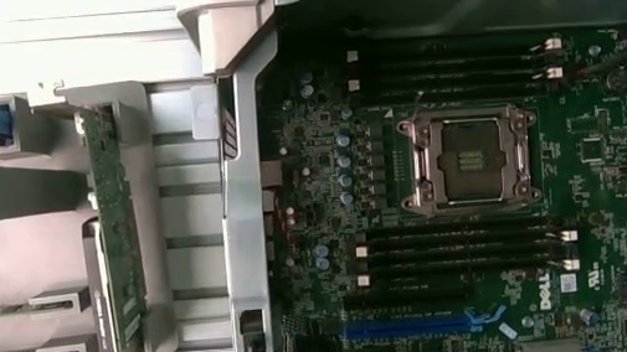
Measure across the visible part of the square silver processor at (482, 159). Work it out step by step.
Physical size: about 8.5 cm
Edge pixels: (412, 164), (527, 157)
Size in pixels = sqrt((527 - 412)^2 + (164 - 157)^2) = 115 px
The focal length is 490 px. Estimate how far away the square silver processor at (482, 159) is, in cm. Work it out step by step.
Depth = focal length * physical size / size in pixels = 490 * 8.5 / 115 = 36.2 cm
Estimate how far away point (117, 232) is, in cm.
31.0
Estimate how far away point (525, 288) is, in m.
0.356
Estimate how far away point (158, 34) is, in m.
0.371
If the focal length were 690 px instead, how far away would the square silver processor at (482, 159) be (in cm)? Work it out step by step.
Depth = focal length * physical size / size in pixels = 690 * 8.5 / 115 = 51.0 cm
